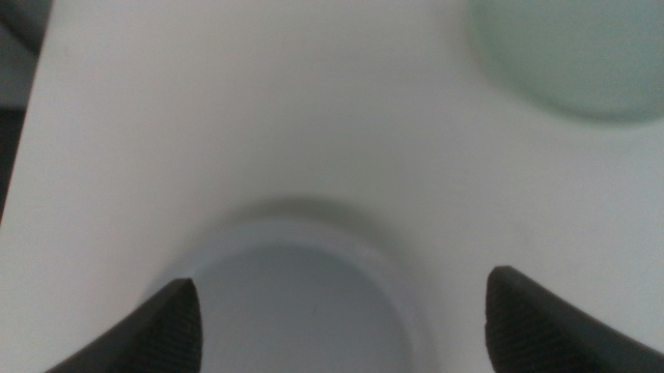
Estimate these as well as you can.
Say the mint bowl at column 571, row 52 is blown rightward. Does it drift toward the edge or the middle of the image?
the edge
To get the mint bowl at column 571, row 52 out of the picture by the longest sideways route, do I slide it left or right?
left
